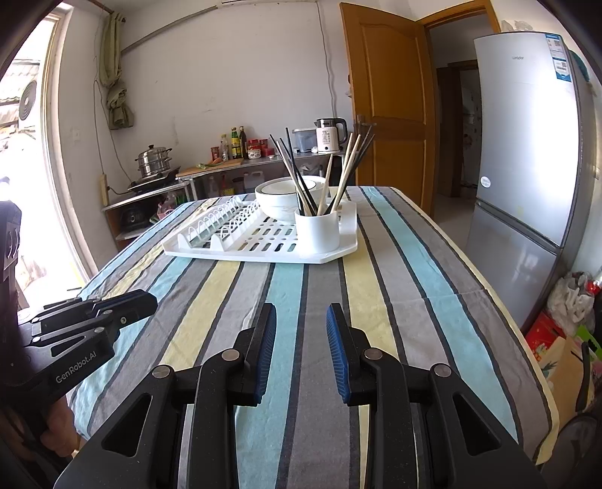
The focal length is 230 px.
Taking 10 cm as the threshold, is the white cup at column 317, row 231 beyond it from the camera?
Yes.
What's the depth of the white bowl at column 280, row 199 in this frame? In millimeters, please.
The distance from the camera to the white bowl at column 280, row 199 is 415 mm.
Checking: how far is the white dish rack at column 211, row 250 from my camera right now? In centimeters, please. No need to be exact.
The camera is separated from the white dish rack at column 211, row 250 by 39 cm.
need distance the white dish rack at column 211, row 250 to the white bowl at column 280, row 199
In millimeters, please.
Measured in 3D, the distance from the white dish rack at column 211, row 250 to the white bowl at column 280, row 199 is 156 mm.
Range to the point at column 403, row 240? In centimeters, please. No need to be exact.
Measured from the camera, the point at column 403, row 240 is 39 cm away.
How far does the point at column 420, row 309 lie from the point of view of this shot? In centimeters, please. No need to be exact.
Along the camera's viewing axis, the point at column 420, row 309 is 24 cm out.
